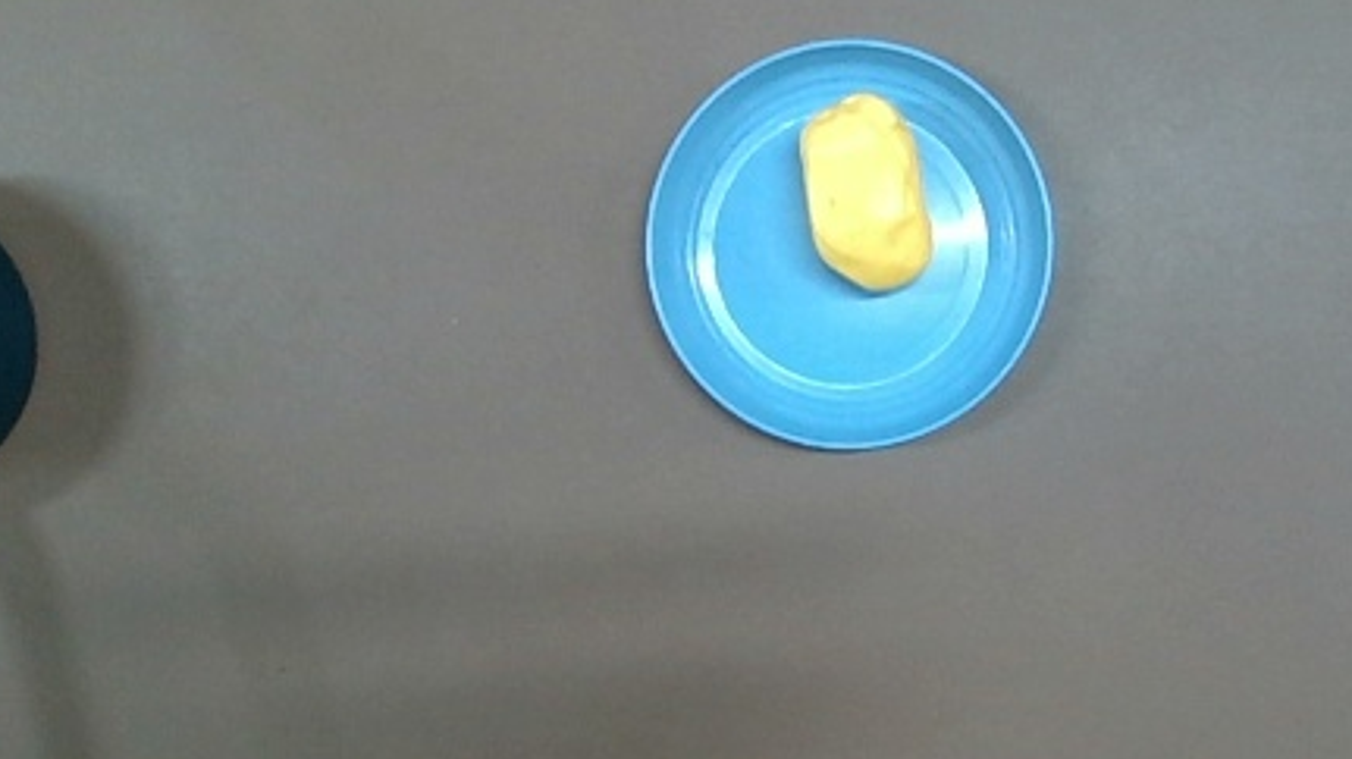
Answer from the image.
Q: The light-blue plate at (823,362): how wide, in centimetres?
A: 20.0 centimetres
